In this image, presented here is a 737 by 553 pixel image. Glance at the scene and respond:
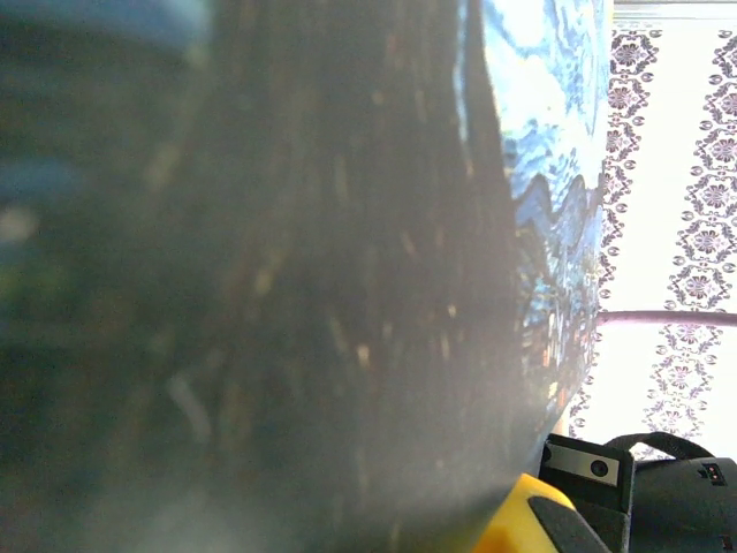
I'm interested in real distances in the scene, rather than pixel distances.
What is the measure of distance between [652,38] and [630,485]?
2.189 feet

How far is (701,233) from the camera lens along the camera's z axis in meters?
0.580

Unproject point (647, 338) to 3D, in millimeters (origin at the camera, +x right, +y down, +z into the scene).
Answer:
(380, 76, 594)

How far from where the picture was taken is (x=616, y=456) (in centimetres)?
16.7

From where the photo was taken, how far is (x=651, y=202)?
600mm

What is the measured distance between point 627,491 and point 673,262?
0.540 meters

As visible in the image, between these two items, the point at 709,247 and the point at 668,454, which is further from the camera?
the point at 709,247

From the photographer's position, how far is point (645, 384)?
593 mm

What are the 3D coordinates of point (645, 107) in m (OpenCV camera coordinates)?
(0.385, -0.233, 0.606)

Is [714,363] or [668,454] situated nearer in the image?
[668,454]

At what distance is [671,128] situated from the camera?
0.596m

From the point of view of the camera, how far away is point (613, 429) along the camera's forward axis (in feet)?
1.977

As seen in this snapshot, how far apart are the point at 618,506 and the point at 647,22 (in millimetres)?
687

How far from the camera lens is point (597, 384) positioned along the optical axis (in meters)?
0.610

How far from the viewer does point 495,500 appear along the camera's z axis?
0.063 meters

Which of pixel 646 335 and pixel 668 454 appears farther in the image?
pixel 646 335

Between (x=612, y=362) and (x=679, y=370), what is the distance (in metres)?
0.080

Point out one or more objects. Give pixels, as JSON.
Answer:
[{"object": "tin", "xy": [541, 174]}]
